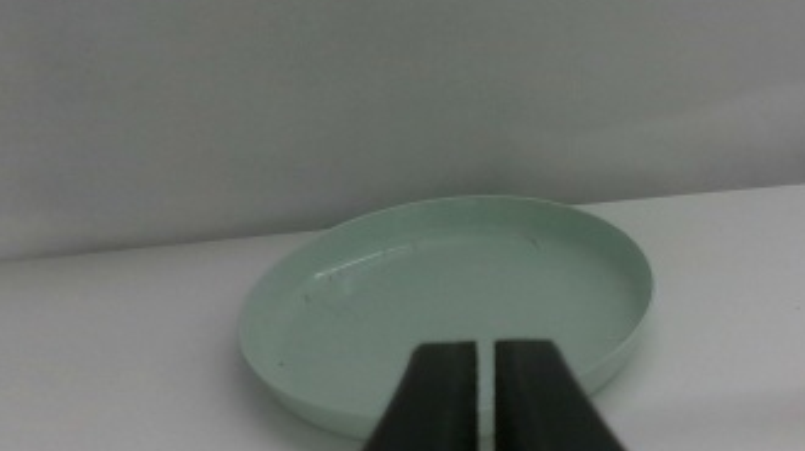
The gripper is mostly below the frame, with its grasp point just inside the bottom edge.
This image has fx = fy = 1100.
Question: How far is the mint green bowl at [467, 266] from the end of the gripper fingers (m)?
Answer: 0.430

